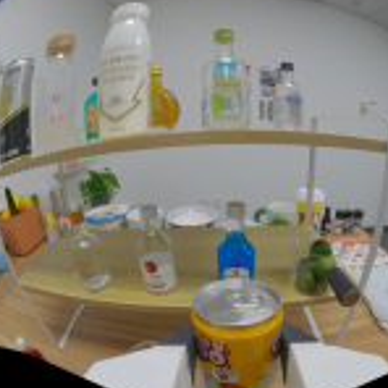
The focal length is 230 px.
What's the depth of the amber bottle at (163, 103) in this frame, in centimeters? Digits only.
28.8
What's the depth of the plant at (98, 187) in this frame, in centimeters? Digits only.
141.6
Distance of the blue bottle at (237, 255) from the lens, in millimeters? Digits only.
213
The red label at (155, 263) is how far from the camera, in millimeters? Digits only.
225
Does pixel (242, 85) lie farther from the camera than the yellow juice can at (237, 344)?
Yep
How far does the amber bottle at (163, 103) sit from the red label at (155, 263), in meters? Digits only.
0.201
